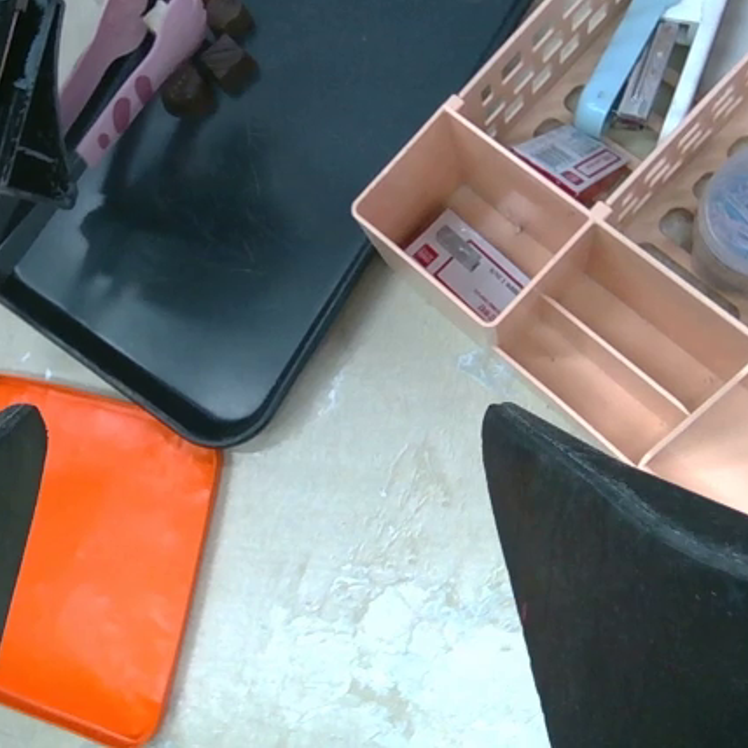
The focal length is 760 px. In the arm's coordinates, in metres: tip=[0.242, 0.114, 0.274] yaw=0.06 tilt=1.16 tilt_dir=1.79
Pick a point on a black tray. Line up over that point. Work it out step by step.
Black tray: pixel (186, 277)
Spot straight below the gripper: (438, 486)
Gap right in the picture ~ -0.145 m
Gap up in the picture ~ 0.127 m
Picture right, in the arm's axes = (cos(yaw), sin(yaw)) = (cos(0.06), sin(0.06)) = (0.998, 0.060)
Picture up, in the arm's axes = (-sin(yaw), cos(yaw)) = (-0.060, 0.998)
Move = gap right * picture right + gap up * picture up = -0.145 * (0.998, 0.060) + 0.127 * (-0.060, 0.998) = (-0.152, 0.118) m
New position = tip + move = (0.242, 0.114) + (-0.152, 0.118) = (0.090, 0.232) m
Distance to move = sqrt((-0.152)**2 + 0.118**2) = 0.192 m
Lined up already (within 0.02 m)? 0.192 >= 0.02, so no
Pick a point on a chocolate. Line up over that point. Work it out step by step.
Chocolate: pixel (231, 21)
Spot straight below the gripper: (438, 486)
Gap right in the picture ~ -0.110 m
Gap up in the picture ~ 0.285 m
Picture right, in the arm's axes = (cos(yaw), sin(yaw)) = (cos(0.06), sin(0.06)) = (0.998, 0.060)
Picture up, in the arm's axes = (-sin(yaw), cos(yaw)) = (-0.060, 0.998)
Move = gap right * picture right + gap up * picture up = -0.110 * (0.998, 0.060) + 0.285 * (-0.060, 0.998) = (-0.127, 0.278) m
New position = tip + move = (0.242, 0.114) + (-0.127, 0.278) = (0.115, 0.392) m
Distance to move = sqrt((-0.127)**2 + 0.278**2) = 0.306 m
Lined up already (within 0.02 m)? 0.306 >= 0.02, so no
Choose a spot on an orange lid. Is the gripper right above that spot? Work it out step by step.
Orange lid: pixel (103, 595)
Spot straight below the gripper: (438, 486)
Gap right in the picture ~ -0.195 m
Gap up in the picture ~ -0.059 m
Picture right, in the arm's axes = (cos(yaw), sin(yaw)) = (cos(0.06), sin(0.06)) = (0.998, 0.060)
Picture up, in the arm's axes = (-sin(yaw), cos(yaw)) = (-0.060, 0.998)
Move = gap right * picture right + gap up * picture up = -0.195 * (0.998, 0.060) + (-0.059) * (-0.060, 0.998) = (-0.191, -0.071) m
New position = tip + move = (0.242, 0.114) + (-0.191, -0.071) = (0.051, 0.043) m
Distance to move = sqrt((-0.191)**2 + (-0.071)**2) = 0.204 m
Lined up (within 0.02 m)? 0.204 >= 0.02, so no
